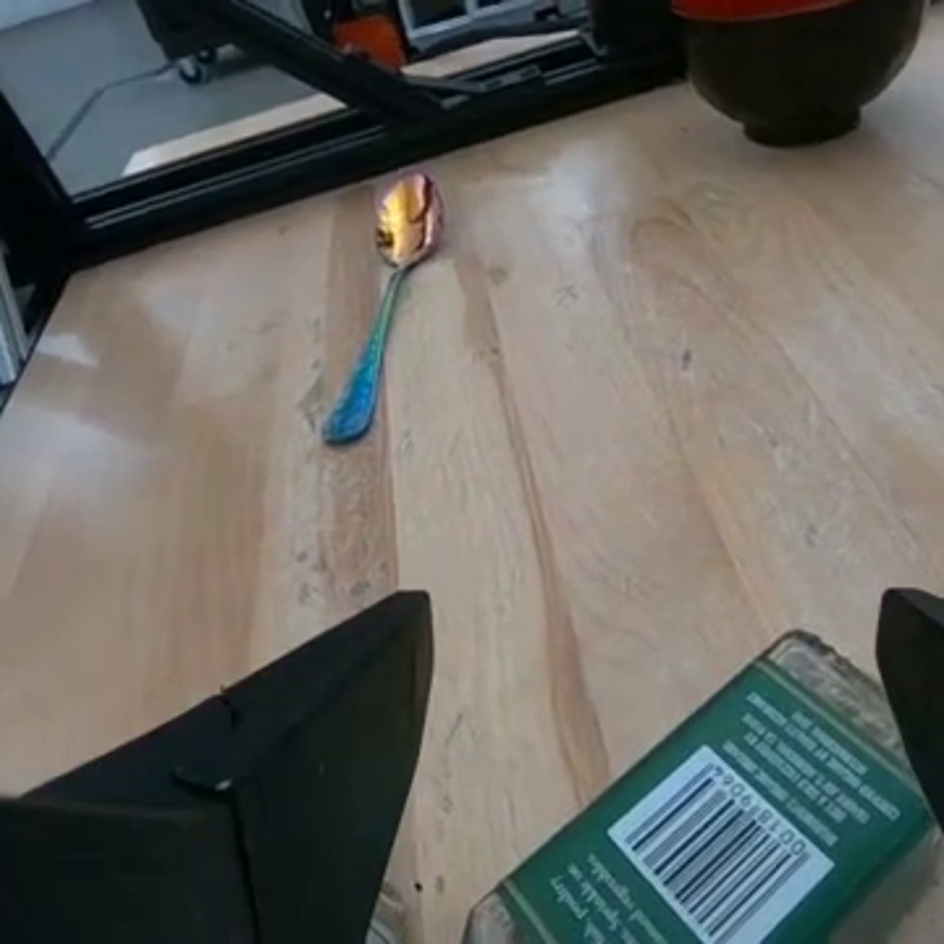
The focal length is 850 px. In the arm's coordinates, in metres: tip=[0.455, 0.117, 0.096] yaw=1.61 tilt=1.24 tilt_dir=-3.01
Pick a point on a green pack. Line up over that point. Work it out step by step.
Green pack: at (738, 803)
Going straight down, the gripper lands at: (713, 807)
Gap right in the image ~ 0.004 m
Gap up in the image ~ 0.000 m
Image right, in the arm's axes = (cos(yaw), sin(yaw)) = (cos(1.61), sin(1.61)) = (-0.039, 0.999)
Image up, in the arm's axes = (-sin(yaw), cos(yaw)) = (-0.999, -0.039)
Move = gap right * image right + gap up * image up = 0.004 * (-0.039, 0.999) + 0.000 * (-0.999, -0.039) = (0.000, 0.004) m
New position = tip + move = (0.455, 0.117) + (0.000, 0.004) = (0.455, 0.121) m
Length of the move = sqrt(0.000**2 + 0.004**2) = 0.004 m
Lined up before the move (within 0.02 m)? 0.004 < 0.02, so yes
